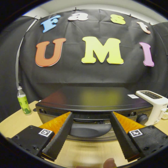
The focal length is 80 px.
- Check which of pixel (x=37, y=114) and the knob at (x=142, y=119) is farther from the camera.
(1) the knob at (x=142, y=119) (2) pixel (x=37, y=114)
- 2
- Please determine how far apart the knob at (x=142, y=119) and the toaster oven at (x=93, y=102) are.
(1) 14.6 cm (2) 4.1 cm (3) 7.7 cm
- 1
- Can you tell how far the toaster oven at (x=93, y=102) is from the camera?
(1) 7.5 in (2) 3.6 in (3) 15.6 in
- 1
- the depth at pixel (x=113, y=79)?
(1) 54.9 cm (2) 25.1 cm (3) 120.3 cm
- 1
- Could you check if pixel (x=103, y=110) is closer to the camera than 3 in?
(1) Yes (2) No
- 2
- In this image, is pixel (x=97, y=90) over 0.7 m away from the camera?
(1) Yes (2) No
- 2
